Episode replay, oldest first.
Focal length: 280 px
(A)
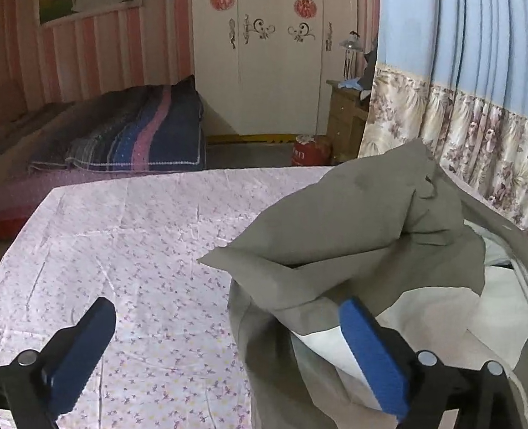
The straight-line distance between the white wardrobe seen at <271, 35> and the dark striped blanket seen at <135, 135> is six feet.
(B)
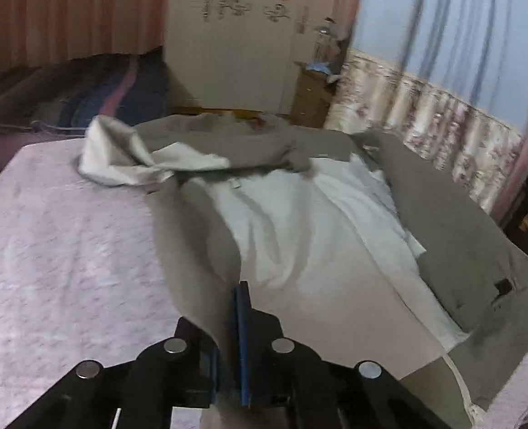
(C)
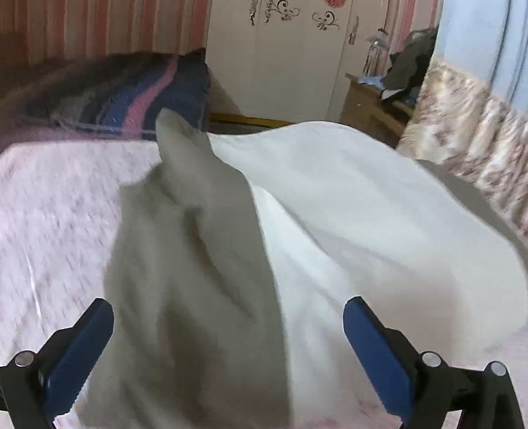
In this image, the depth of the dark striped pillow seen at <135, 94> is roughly four feet.
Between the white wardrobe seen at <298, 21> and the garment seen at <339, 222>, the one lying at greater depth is the white wardrobe.
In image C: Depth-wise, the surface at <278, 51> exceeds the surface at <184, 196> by six feet.
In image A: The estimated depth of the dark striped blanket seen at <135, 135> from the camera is four feet.
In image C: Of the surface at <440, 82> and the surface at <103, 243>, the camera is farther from the surface at <440, 82>.
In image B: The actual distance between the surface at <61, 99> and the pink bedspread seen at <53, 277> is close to five feet.
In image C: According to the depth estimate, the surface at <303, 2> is six feet from the camera.
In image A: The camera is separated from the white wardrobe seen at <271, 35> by seven feet.
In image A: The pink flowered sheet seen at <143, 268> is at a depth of one foot.
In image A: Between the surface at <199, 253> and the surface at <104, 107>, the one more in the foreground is the surface at <199, 253>.
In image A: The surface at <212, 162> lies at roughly eight feet from the camera.
